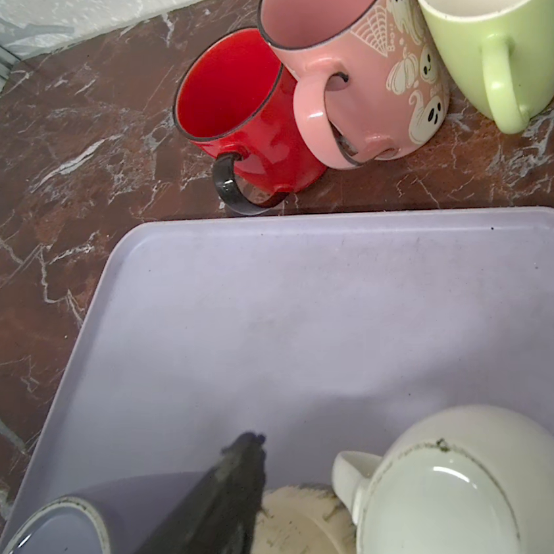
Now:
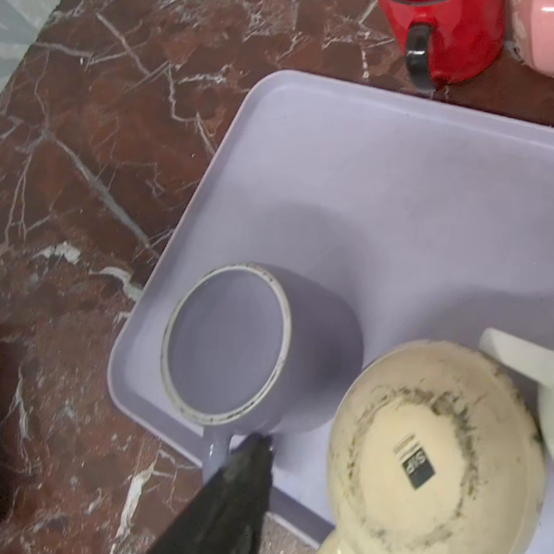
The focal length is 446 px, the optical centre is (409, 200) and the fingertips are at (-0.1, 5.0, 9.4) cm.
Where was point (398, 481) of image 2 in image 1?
out of view
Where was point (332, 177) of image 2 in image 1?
[197, 320]
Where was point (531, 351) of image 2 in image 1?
[351, 481]
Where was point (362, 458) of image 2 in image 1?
out of view
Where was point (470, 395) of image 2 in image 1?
out of view
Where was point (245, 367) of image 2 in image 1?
out of view
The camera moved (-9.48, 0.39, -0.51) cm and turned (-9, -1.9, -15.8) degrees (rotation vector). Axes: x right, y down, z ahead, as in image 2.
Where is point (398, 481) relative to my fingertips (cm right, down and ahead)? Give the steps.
Match in image 1: out of view, so can't triangulate
Depth ~ 17.8 cm
Right of the camera ~ -0.4 cm
Down from the camera ~ 10.5 cm
From the fingertips = (right, down, depth) - fingertips = (-0.4, 10.5, 17.8) - (-0.1, 5.0, 9.4) = (-0.3, 5.5, 8.4) cm
Between the fingers? no
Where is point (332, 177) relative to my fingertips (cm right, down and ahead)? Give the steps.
Match in image 1: (197, 320)
Lens distortion: small
Without the rotation = (197, 320) rotated by (9, 1.9, 15.8) degrees = (204, 190)
Disparity in x = 204 - 332 = -128 px
Pixels from centre = 204 - 409 = -205 px
Depth = (focal length * move right - pixels from centre * move ahead) / disparity = (446 * (-9.48) - (-205) * (-0.51)) / (-128) = (-4228.08 - 104.55) / (-128) = -4332.63 / (-128) = 33.8 cm
Right of the camera ~ -5.8 cm
Down from the camera ~ -1.6 cm
From the fingertips = (right, down, depth) - fingertips = (-5.8, -1.6, 33.8) - (-0.1, 5.0, 9.4) = (-5.7, -6.6, 24.4) cm
Between the fingers? no
